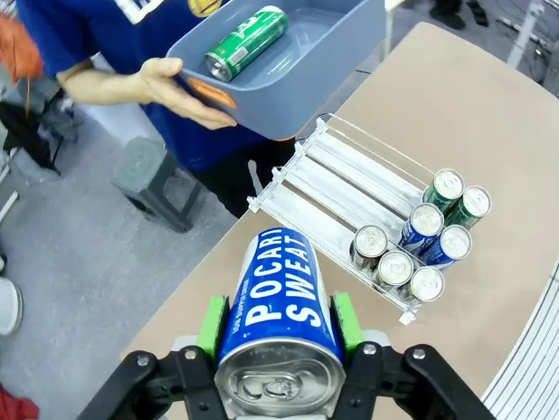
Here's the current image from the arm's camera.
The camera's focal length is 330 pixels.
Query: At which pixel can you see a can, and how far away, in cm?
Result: [278, 308], 13.1 cm
